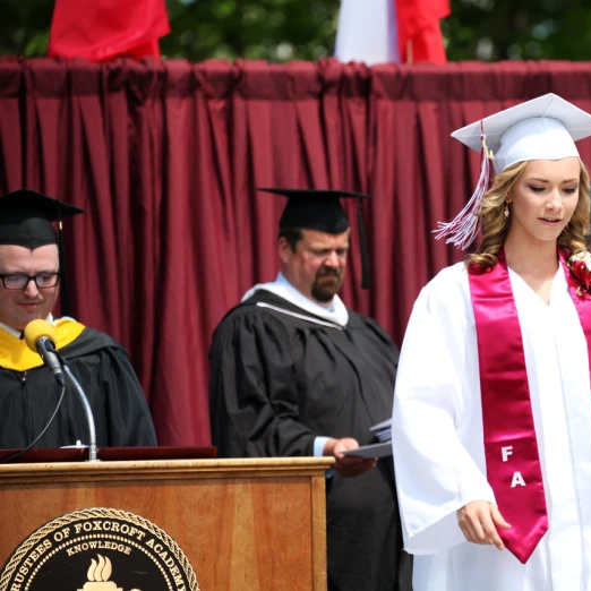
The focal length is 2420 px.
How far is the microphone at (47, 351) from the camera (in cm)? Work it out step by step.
Edge pixels: (41, 319), (60, 384)
Real size across the line of sight ≈ 22.6 cm
Size in pixels = √((60 - 41)² + (384 - 319)²) = 68 px
Depth = focal length · real size / size in pixels = 2420 · 22.6 / 68 = 804.3 cm
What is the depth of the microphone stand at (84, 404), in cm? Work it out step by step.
Edge pixels: (67, 365), (95, 461)
Real size across the line of sight ≈ 31.2 cm
Size in pixels = √((95 - 67)² + (461 - 365)²) = 100 px
Depth = focal length · real size / size in pixels = 2420 · 31.2 / 100 = 755.0 cm
